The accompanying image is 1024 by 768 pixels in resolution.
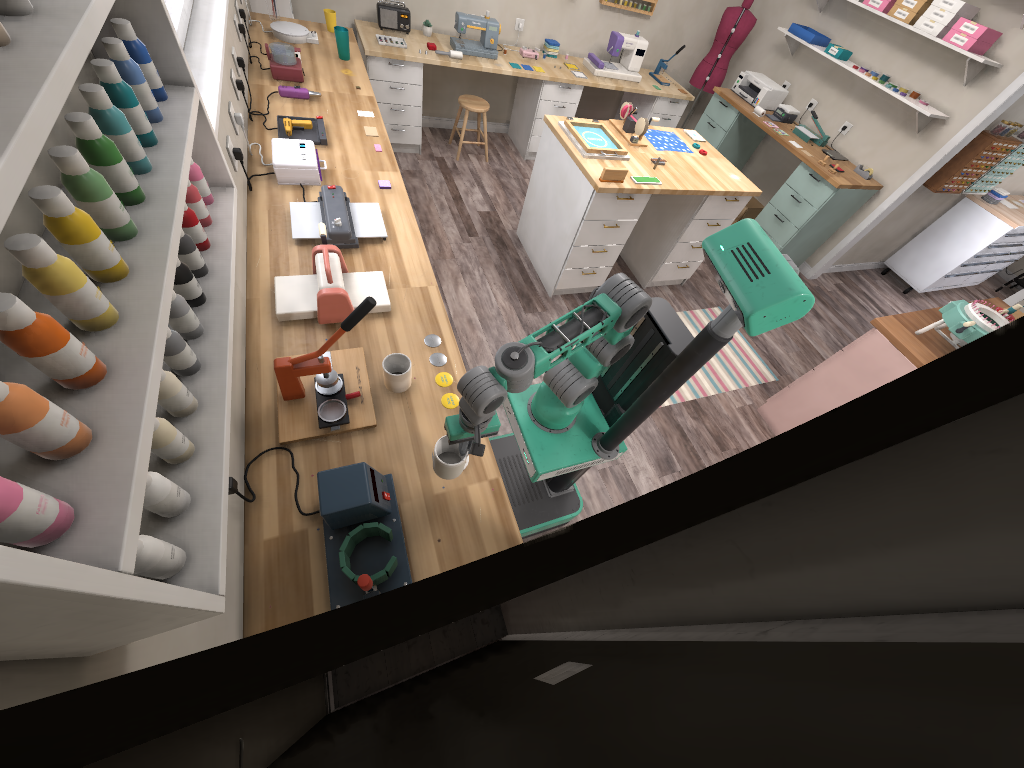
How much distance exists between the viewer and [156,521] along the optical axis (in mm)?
452

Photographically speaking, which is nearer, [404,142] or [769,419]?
[769,419]

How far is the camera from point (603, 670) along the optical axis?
508 millimetres

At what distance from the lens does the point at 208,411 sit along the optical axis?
535mm

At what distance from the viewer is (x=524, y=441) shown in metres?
1.13

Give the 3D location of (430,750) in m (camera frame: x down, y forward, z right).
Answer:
(0.445, 0.458, -0.099)

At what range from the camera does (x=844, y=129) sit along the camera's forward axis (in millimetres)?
3428

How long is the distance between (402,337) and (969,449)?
1.22m

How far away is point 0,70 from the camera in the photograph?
290 millimetres

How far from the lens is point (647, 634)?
0.61 m

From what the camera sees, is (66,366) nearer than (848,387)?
Yes

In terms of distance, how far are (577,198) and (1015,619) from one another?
2.48 m

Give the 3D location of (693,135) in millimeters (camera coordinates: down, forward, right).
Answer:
(-1906, 2894, 1392)

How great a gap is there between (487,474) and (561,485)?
693 millimetres

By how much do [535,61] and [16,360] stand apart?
4.40 meters

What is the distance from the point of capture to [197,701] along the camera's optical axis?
0.04 metres

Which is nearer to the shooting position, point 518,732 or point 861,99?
point 518,732

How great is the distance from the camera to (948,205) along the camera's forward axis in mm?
3754

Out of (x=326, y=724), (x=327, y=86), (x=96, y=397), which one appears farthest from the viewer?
(x=327, y=86)

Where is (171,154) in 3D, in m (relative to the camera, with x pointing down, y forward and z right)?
(-0.333, 0.548, -0.494)

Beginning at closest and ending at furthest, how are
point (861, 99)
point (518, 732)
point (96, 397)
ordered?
point (96, 397)
point (518, 732)
point (861, 99)

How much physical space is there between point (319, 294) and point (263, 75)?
5.900ft

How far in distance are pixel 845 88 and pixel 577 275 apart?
10.525 feet
